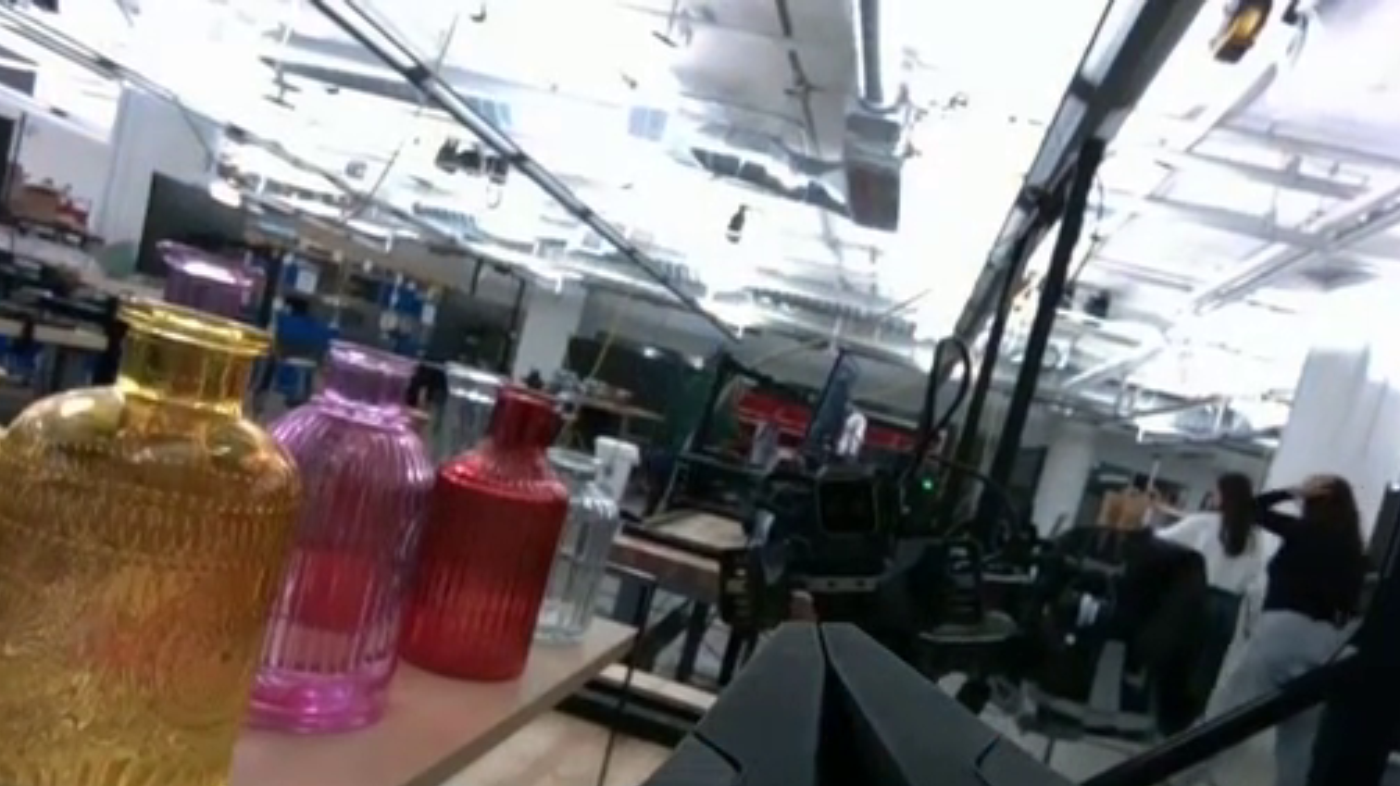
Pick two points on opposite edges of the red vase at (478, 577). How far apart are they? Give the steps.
True size ~ 12.7 cm
Edges: (451, 677), (529, 393)
Size in pixels = sqrt((529 - 451)**2 + (677 - 393)**2) = 295 px
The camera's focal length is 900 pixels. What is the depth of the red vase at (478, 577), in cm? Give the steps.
Depth = focal length * true size / size in pixels = 900 * 12.7 / 295 = 38.7 cm
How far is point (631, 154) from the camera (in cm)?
463.3
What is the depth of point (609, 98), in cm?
455.1
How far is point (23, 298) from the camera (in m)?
3.499
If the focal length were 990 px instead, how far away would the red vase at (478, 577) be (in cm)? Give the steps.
Depth = focal length * true size / size in pixels = 990 * 12.7 / 295 = 42.6 cm
